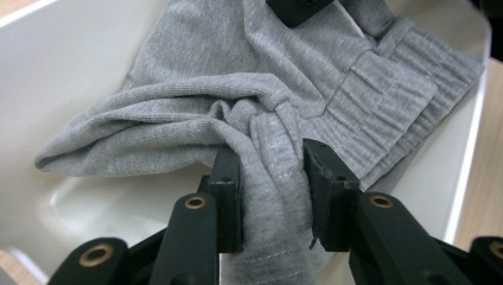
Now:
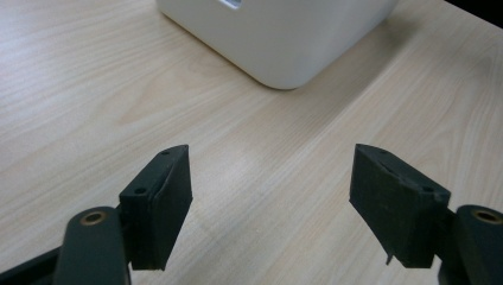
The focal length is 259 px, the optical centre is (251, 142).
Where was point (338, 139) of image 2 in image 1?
out of view
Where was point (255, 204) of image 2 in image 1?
out of view
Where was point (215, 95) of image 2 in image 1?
out of view
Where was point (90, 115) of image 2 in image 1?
out of view
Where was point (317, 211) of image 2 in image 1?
out of view
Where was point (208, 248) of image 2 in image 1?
out of view
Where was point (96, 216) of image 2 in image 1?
on the gripper
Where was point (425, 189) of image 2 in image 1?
on the gripper
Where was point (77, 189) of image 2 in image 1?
out of view
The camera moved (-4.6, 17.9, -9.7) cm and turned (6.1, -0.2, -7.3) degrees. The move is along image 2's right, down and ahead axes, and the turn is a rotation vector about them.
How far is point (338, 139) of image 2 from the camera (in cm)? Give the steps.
In image 1: out of view, so can't triangulate
Depth: about 20.4 cm
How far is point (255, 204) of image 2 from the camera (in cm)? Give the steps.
In image 1: out of view, so can't triangulate
Depth: about 16.1 cm
